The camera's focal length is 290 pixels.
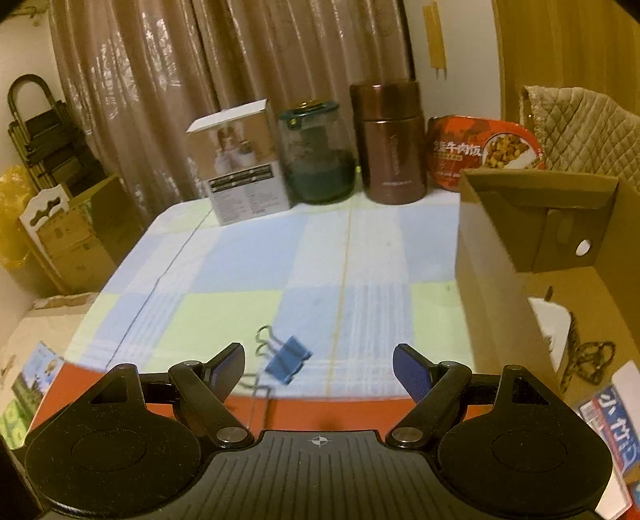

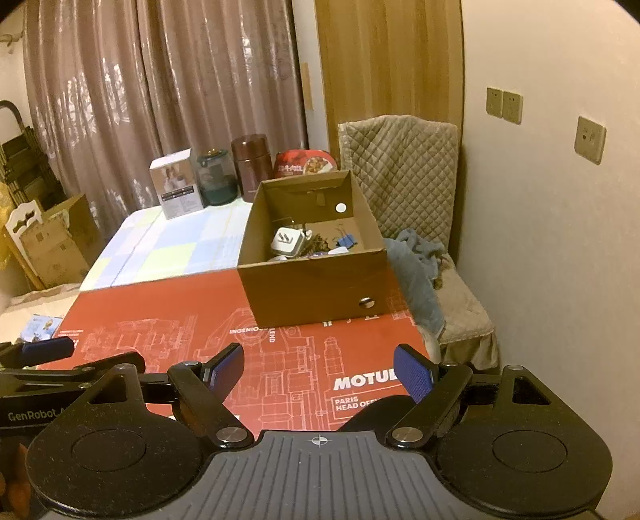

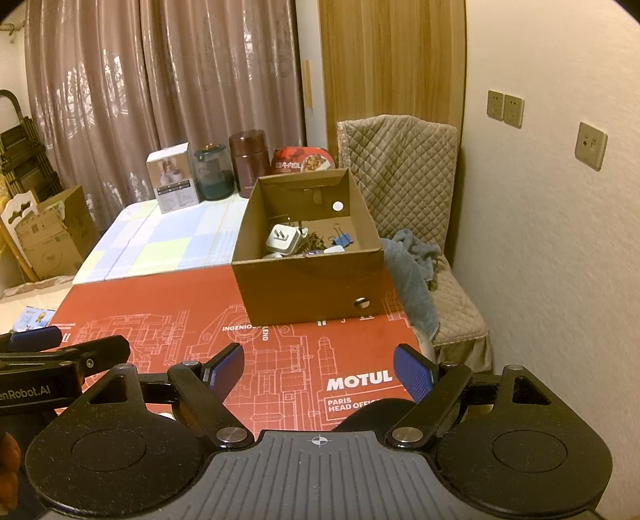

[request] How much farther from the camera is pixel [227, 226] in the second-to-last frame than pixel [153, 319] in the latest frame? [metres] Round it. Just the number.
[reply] 0.28
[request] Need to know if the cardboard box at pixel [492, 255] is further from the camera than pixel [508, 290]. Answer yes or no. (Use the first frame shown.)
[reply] Yes
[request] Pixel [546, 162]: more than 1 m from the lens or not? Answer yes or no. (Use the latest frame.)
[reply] No
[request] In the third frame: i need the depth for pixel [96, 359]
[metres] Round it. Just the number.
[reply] 0.13
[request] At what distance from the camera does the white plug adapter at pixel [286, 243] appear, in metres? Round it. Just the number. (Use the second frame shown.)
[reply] 0.61
